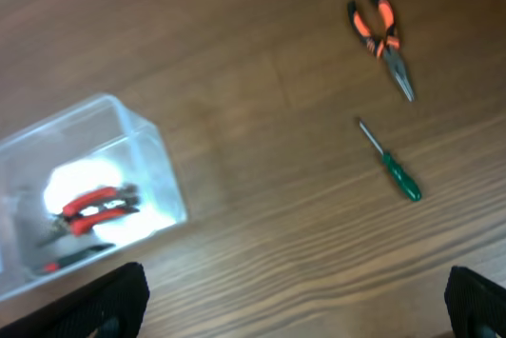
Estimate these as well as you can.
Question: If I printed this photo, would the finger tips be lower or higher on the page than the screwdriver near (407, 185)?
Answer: lower

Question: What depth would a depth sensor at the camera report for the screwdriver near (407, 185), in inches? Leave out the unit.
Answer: 15

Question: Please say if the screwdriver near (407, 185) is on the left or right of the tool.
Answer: right

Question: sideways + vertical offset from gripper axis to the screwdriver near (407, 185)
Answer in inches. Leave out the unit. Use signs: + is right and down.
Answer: 5, 4

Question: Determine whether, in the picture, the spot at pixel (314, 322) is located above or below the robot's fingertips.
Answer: below

